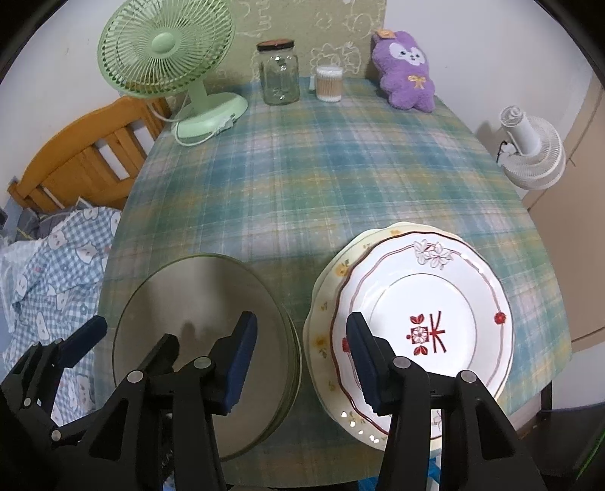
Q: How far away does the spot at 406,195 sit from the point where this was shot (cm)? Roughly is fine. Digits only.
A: 28
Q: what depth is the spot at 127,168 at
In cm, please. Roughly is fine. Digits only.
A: 56
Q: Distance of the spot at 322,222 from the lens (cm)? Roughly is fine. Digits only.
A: 26
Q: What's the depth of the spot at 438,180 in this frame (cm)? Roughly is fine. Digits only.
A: 29
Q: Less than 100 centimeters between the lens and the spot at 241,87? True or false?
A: true
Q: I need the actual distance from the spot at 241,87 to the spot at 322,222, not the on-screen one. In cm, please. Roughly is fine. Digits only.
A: 45
